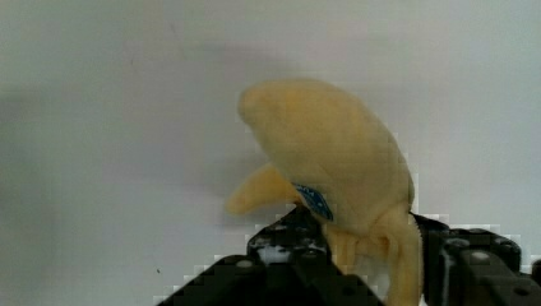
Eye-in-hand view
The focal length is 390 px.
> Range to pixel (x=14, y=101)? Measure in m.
0.187 m.
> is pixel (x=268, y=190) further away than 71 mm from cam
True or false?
True.
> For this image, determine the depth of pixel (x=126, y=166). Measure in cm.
18.6 cm.
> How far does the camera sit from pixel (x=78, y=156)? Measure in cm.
18.6 cm.
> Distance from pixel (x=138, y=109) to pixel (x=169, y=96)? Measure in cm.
1.6 cm.
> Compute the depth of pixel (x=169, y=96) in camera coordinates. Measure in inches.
7.4 in.
